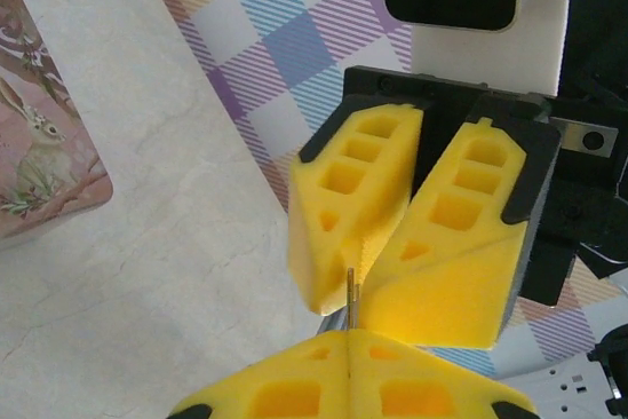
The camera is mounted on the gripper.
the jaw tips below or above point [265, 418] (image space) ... Above.
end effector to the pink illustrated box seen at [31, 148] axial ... 7.9 inches.
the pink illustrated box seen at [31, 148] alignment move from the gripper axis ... 8.0 inches left, 1.3 inches down.
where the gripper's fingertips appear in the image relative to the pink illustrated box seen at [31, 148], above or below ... Below.
